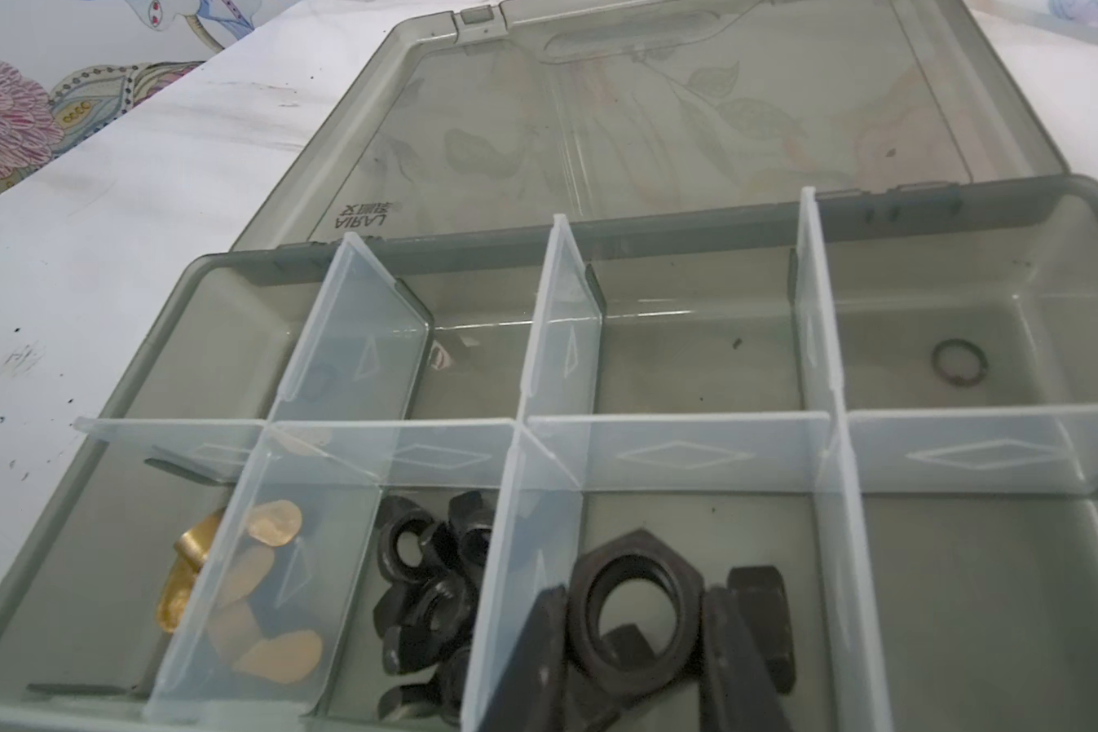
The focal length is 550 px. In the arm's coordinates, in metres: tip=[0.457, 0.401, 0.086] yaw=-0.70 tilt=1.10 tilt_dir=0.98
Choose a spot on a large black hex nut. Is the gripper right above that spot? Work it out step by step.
Large black hex nut: pixel (631, 548)
Where the gripper would land: (619, 618)
Offset right in the image ~ 0.002 m
Offset up in the image ~ 0.010 m
Image right, in the arm's axes = (cos(yaw), sin(yaw)) = (cos(-0.70), sin(-0.70)) = (0.765, -0.644)
Image up, in the arm's axes = (-sin(yaw), cos(yaw)) = (0.644, 0.765)
Move = offset right * image right + offset up * image up = 0.002 * (0.765, -0.644) + 0.010 * (0.644, 0.765) = (0.008, 0.006) m
Goal = tip + move = (0.457, 0.401) + (0.008, 0.006) = (0.465, 0.407) m
Length of the move = sqrt(0.008**2 + 0.006**2) = 0.010 m
Lined up (within 0.02 m)? 0.010 < 0.02, so yes
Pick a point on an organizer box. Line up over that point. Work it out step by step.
Organizer box: pixel (1007, 607)
Where the gripper would land: (619, 618)
Offset right in the image ~ 0.087 m
Offset up in the image ~ 0.008 m
Image right, in the arm's axes = (cos(yaw), sin(yaw)) = (cos(-0.70), sin(-0.70)) = (0.765, -0.644)
Image up, in the arm's axes = (-sin(yaw), cos(yaw)) = (0.644, 0.765)
Move = offset right * image right + offset up * image up = 0.087 * (0.765, -0.644) + 0.008 * (0.644, 0.765) = (0.072, -0.050) m
Goal = tip + move = (0.457, 0.401) + (0.072, -0.050) = (0.529, 0.351) m
Length of the move = sqrt(0.072**2 + (-0.050)**2) = 0.088 m
Already lined up (within 0.02 m)? 0.088 >= 0.02, so no
